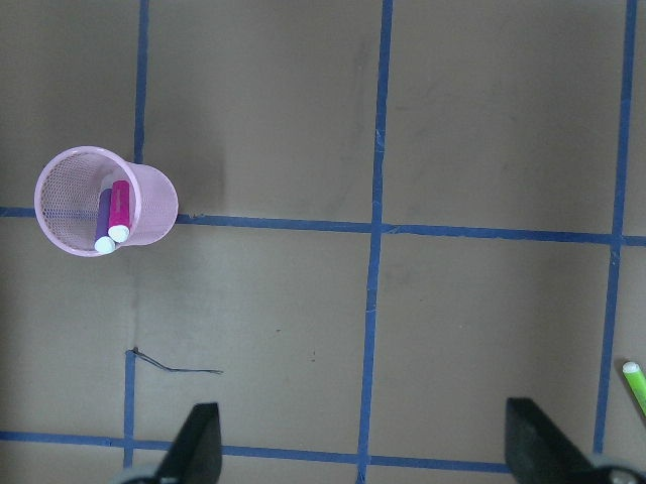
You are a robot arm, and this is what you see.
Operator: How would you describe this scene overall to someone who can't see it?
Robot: A camera looks down on a plain grey-brown surface marked with blue lines. A pink holder with two pens in it lies at the left, and a green pen is partly visible at the right edge. Dark gripper parts show along the bottom, and much of the surface is empty.
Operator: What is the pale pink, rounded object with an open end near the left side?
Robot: It is a cup-shaped holder lying on its side.
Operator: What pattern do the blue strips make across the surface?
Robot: They cross each other to form a grid of large rectangles.
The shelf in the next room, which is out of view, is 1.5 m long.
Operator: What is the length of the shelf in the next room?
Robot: 1.5 m
Operator: How far away from the viewer does the surface at (x=362, y=287) sit?
Robot: ~0.473 metres
